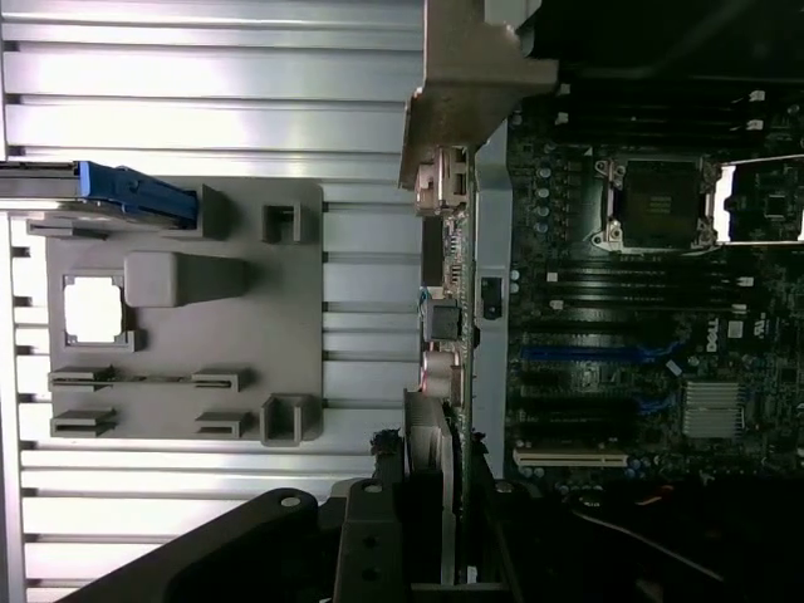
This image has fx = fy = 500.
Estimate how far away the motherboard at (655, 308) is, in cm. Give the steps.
True span ~ 30.9 cm
Edge pixels: (655, 83), (655, 480)
Span in the image = 480 - 83 = 397 px
Depth = focal length * true span / span in the image = 500 * 30.9 / 397 = 38.9 cm
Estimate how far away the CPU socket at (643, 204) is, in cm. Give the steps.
True span ~ 8.6 cm
Edge pixels: (600, 203), (713, 206)
Span in the image = sqrt((713 - 600)**2 + (206 - 203)**2) = 113 px
Depth = focal length * true span / span in the image = 500 * 8.6 / 113 = 38.1 cm
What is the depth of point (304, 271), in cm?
39.3
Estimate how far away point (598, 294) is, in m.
0.380
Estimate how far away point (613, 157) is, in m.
0.372
